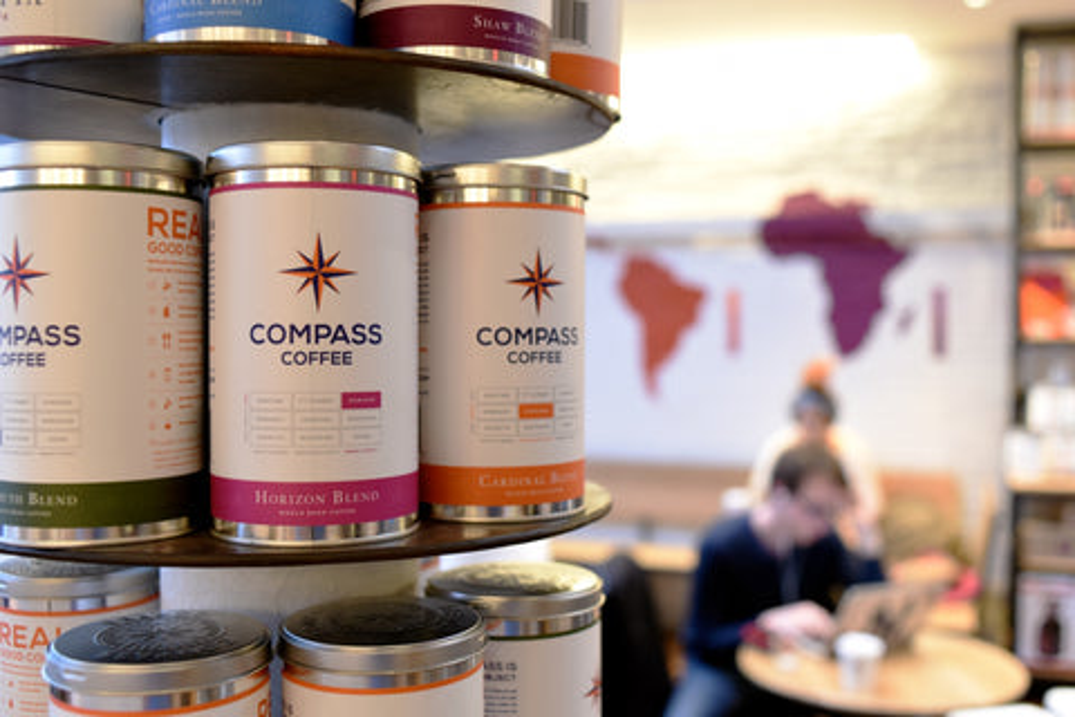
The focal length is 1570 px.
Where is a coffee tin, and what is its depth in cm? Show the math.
Pixel: (312, 343)
Edge pixels: (312, 142), (316, 541)
Size in pixels = √((316 − 312)² + (541 − 142)²) = 399 px
Real size ≈ 17.2 cm
Distance from the camera = focal length × real size / size in pixels = 1570 × 17.2 / 399 = 67.7 cm
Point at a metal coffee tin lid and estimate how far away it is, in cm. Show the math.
Pixel: (157, 653)
Edge pixels: (45, 664), (269, 641)
Size in pixels = √((269 − 45)² + (664 − 641)²) = 225 px
Real size ≈ 9.9 cm
Distance from the camera = focal length × real size / size in pixels = 1570 × 9.9 / 225 = 69.1 cm
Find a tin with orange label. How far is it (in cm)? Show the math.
Pixel: (500, 343)
Edge pixels: (500, 164), (500, 518)
Size in pixels = 518 − 164 = 354 px
Real size ≈ 16.5 cm
Distance from the camera = focal length × real size / size in pixels = 1570 × 16.5 / 354 = 73.2 cm
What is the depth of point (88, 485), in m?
0.675
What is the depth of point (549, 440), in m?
0.739
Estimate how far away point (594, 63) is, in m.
0.791
